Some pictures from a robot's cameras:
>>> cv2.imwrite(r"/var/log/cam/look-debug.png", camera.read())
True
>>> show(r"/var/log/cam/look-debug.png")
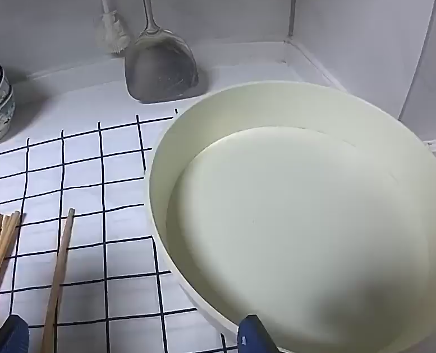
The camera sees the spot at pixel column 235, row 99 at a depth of 0.360 meters.
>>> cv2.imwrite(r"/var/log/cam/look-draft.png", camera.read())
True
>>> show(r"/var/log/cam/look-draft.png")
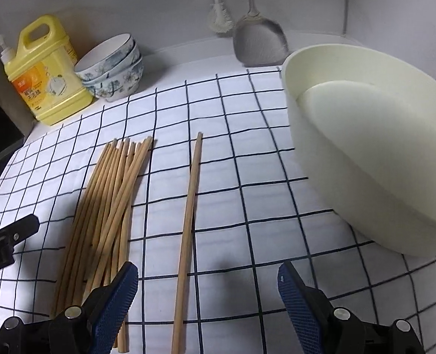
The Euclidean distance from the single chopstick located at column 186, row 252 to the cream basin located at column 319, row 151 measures 0.132 meters.
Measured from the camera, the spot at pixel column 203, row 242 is 0.191 meters away.
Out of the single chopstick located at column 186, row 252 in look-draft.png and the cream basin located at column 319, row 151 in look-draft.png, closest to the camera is the cream basin.
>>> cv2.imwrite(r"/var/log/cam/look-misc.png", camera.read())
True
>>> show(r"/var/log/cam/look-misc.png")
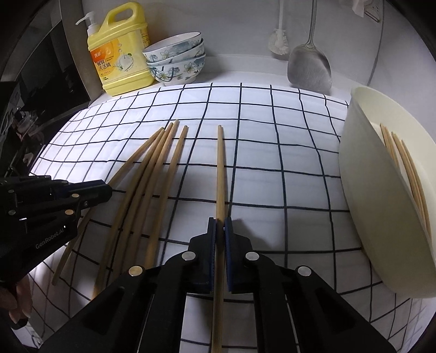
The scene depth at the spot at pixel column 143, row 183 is 0.153 meters.
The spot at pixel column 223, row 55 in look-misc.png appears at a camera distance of 0.293 meters.
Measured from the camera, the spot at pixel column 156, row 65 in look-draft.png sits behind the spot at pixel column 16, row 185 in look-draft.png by 0.131 meters.
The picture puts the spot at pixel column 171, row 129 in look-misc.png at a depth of 0.195 meters.
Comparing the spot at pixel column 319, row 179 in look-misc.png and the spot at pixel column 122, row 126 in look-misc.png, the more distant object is the spot at pixel column 122, row 126 in look-misc.png.
